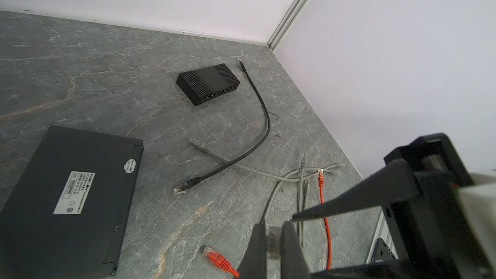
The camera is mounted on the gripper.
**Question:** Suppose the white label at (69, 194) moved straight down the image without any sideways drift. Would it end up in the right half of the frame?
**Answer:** no

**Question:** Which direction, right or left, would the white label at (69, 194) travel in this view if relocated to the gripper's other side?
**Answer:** right

